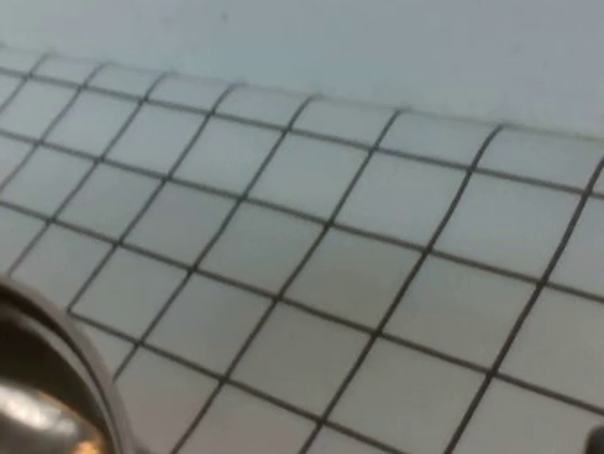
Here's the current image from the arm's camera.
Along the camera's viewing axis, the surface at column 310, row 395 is 40.4 cm out.
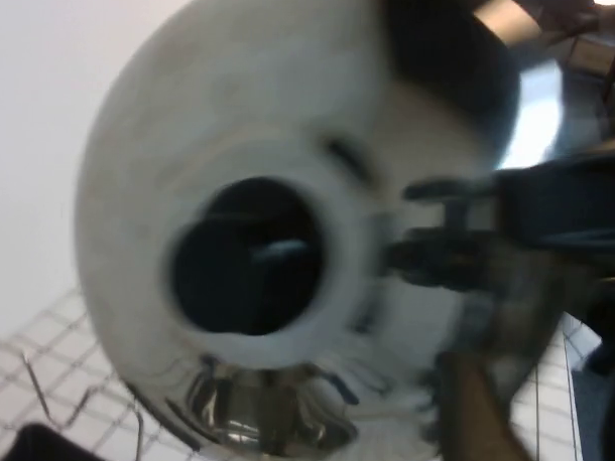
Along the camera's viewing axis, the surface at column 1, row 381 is 60.3 cm out.
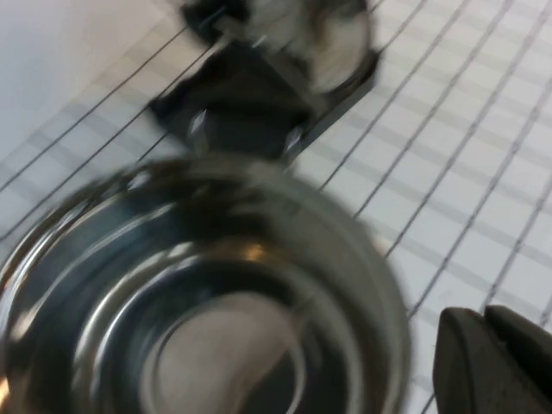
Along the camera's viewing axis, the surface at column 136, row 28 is 56.7 cm out.
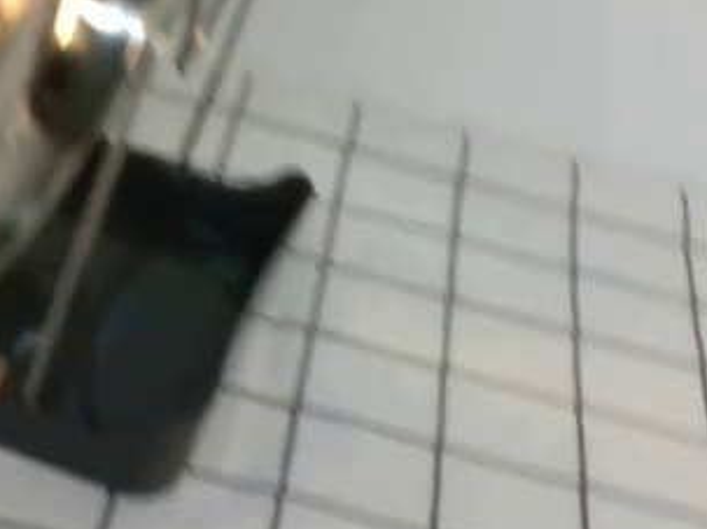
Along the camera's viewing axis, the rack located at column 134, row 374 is 44.3 cm out.
